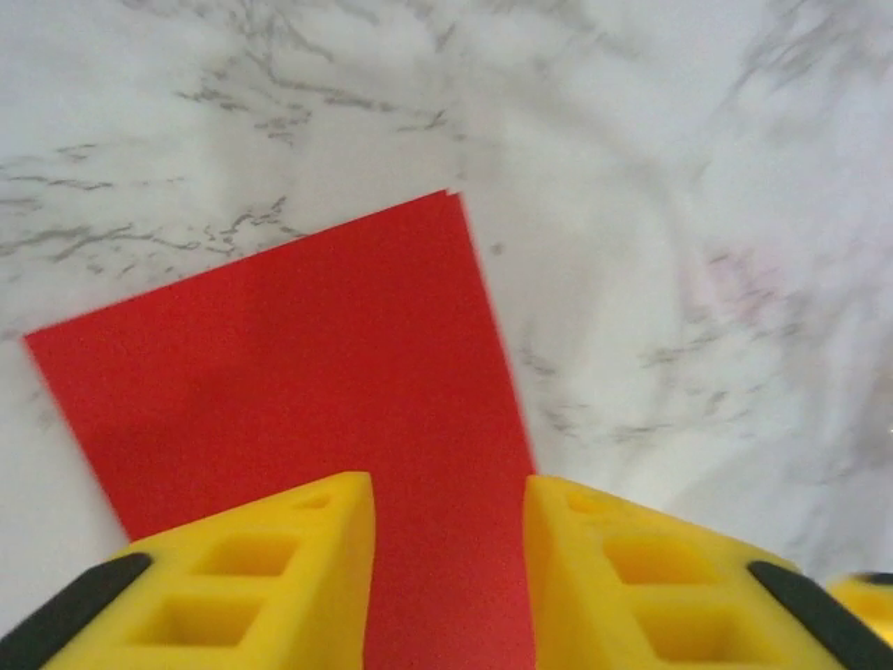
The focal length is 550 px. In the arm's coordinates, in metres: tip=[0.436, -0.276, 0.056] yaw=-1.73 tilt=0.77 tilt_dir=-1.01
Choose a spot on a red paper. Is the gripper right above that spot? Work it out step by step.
Red paper: at (339, 349)
Where the gripper would land: (346, 451)
Offset right in the picture ≈ -0.002 m
Offset up in the picture ≈ 0.024 m
Picture right, in the arm's axes = (cos(yaw), sin(yaw)) = (cos(-1.73), sin(-1.73)) = (-0.159, -0.987)
Picture up, in the arm's axes = (-sin(yaw), cos(yaw)) = (0.987, -0.159)
Move = offset right × picture right + offset up × picture up = -0.002 × (-0.159, -0.987) + 0.024 × (0.987, -0.159) = (0.024, -0.002) m
Goal = tip + move = (0.436, -0.276) + (0.024, -0.002) = (0.460, -0.278) m
Distance to move = √(0.024² + (-0.002)²) = 0.024 m
Lined up (within 0.02 m)? 0.024 ≥ 0.02, so no
